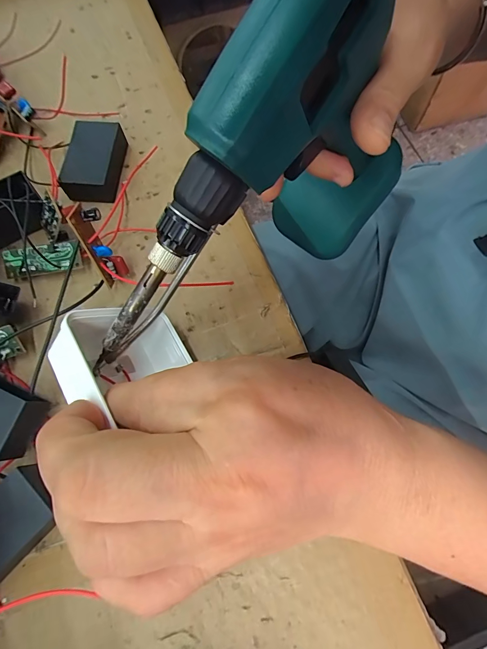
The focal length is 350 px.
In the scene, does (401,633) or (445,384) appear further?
(445,384)

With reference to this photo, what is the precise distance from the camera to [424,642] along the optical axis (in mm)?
143

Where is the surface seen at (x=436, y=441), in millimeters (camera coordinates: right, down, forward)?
(74, 45, 133)

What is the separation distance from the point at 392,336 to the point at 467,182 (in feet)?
0.49

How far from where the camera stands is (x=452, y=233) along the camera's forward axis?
0.28 meters

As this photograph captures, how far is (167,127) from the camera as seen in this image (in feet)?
0.79

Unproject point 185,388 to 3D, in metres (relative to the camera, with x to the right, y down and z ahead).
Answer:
(-0.018, 0.020, 0.106)

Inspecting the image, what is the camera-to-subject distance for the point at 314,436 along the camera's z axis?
0.346 ft

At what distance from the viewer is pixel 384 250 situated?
1.252 feet

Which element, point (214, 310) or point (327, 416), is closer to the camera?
point (327, 416)

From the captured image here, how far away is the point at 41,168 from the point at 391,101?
22.0 cm

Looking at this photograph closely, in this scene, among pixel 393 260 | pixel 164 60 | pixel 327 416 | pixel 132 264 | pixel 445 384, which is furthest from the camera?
pixel 393 260

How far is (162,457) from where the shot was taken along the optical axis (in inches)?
3.57

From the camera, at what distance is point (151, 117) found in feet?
0.79

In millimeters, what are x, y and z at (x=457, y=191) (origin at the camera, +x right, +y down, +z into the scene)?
(184, -114, 298)

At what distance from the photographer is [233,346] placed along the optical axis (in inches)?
7.34

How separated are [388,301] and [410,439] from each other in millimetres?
248

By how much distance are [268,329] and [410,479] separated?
96 mm

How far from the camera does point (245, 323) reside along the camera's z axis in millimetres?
190

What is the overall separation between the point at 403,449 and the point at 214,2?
0.91 m

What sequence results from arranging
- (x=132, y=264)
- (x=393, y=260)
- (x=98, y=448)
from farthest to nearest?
(x=393, y=260)
(x=132, y=264)
(x=98, y=448)

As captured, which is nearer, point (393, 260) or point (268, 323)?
point (268, 323)

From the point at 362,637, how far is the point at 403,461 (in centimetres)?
8.4
